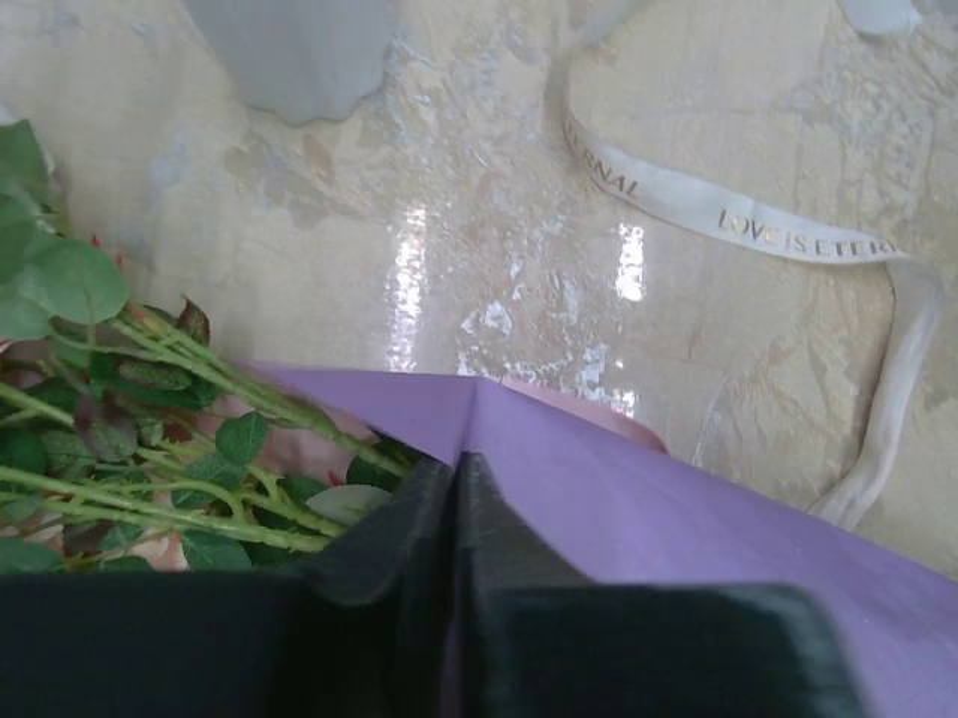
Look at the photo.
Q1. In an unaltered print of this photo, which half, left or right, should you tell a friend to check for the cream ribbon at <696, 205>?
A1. right

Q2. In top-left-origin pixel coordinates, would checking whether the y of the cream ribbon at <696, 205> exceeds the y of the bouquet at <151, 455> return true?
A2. no

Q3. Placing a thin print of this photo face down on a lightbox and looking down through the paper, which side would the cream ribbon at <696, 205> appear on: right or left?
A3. left

